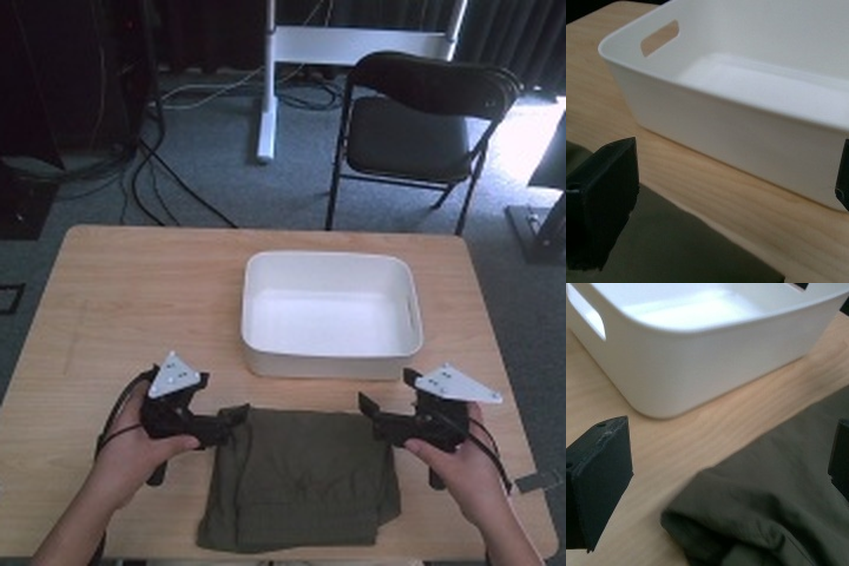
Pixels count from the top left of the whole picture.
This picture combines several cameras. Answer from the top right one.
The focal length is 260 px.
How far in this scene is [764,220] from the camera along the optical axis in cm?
20.5

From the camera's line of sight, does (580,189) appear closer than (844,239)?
Yes

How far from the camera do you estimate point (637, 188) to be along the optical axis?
0.306 ft

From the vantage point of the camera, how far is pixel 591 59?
1.426ft

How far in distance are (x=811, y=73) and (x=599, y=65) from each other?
32.3cm

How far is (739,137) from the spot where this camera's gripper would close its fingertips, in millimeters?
85

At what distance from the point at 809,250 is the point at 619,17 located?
0.591m

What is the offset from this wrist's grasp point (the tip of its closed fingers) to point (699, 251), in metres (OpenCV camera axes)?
(-0.016, 0.067, 0.058)

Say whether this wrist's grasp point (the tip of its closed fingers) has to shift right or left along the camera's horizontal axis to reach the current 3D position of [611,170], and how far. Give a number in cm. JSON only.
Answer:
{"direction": "left", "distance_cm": 3.9}

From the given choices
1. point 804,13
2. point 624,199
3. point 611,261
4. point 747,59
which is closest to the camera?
point 624,199

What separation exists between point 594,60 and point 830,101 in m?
0.370

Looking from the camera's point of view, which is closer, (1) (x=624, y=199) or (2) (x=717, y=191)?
(1) (x=624, y=199)

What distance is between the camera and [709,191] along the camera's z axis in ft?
0.748

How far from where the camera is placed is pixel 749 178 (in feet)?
0.765

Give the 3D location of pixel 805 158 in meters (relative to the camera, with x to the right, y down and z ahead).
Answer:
(0.067, 0.012, 0.173)

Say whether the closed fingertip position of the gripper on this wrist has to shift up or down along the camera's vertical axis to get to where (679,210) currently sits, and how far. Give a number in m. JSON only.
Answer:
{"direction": "down", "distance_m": 0.047}

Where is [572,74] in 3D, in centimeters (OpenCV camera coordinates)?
(-21.3, -10.5, 40.5)

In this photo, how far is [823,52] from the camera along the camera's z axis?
11.95 inches

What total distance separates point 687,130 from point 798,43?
0.627 feet

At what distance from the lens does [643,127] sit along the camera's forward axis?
298mm

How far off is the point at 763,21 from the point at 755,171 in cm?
20.7

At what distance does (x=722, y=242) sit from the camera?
17.4 cm

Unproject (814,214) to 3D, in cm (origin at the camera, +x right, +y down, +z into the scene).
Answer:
(8.5, 5.8, 20.3)

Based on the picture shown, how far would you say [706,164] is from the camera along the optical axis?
0.250 m

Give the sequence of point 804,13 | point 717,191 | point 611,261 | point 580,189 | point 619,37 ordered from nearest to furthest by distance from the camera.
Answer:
point 580,189 → point 611,261 → point 717,191 → point 619,37 → point 804,13

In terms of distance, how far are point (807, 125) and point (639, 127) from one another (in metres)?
0.203

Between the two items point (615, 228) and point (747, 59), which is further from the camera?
point (747, 59)
